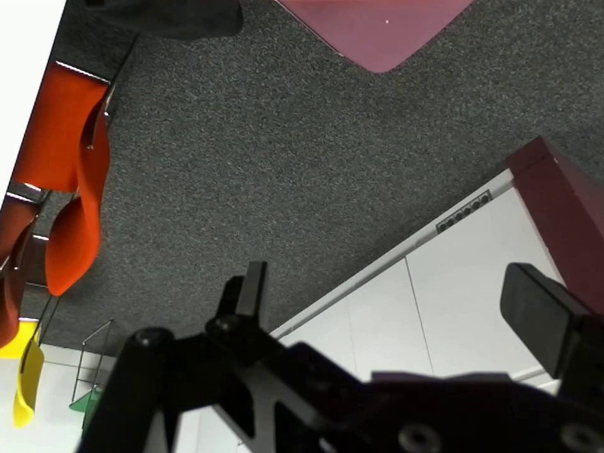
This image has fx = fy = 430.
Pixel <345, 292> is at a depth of 2513 millimeters.
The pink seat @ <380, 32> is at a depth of 905 millimeters.
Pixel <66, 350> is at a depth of 3040 millimeters.
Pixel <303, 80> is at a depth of 1504 millimeters.
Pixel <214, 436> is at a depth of 3113 millimeters.
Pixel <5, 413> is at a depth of 2704 millimeters.
